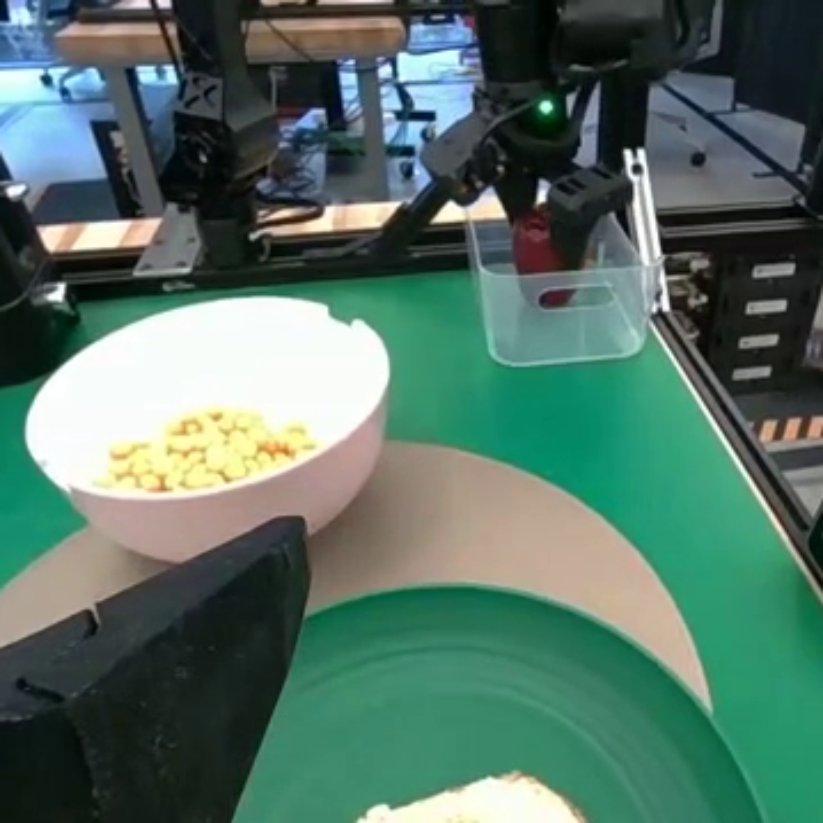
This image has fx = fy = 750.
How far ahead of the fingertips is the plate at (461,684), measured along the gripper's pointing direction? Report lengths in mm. 180 millimeters
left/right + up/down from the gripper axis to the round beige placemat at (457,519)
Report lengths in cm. 4.8 centimeters left, then 15.4 centimeters down
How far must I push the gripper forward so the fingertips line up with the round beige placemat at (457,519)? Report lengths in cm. 30.6 centimeters
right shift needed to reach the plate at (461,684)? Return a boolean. False
